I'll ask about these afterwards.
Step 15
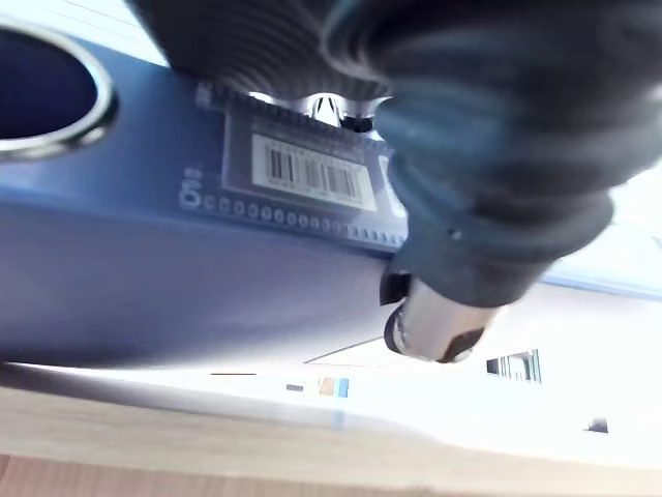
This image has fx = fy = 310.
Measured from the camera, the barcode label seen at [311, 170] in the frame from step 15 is 8.5cm away.
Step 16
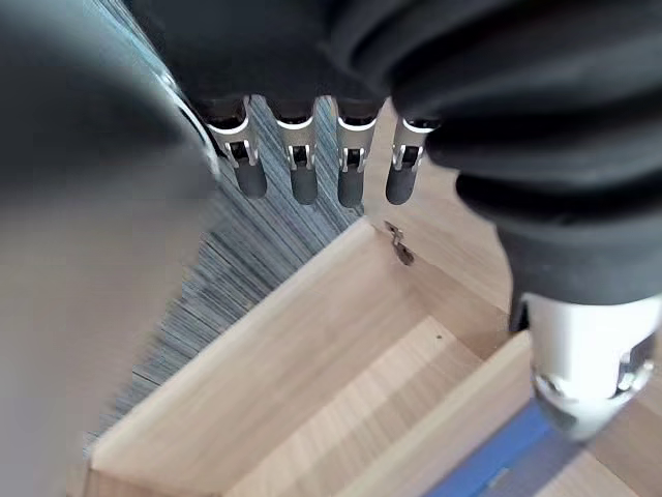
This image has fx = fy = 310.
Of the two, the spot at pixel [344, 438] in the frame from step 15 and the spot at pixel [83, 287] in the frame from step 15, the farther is the spot at pixel [344, 438] in the frame from step 15.
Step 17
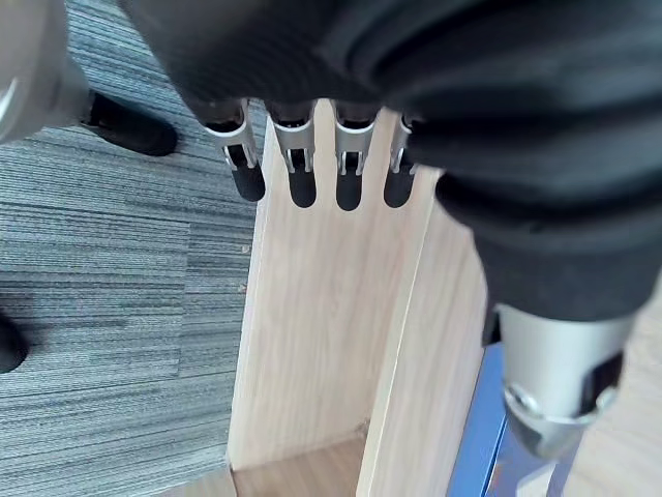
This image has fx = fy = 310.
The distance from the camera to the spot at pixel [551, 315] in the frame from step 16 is 6.8cm.
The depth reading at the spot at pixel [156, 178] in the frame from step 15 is 6.7cm.
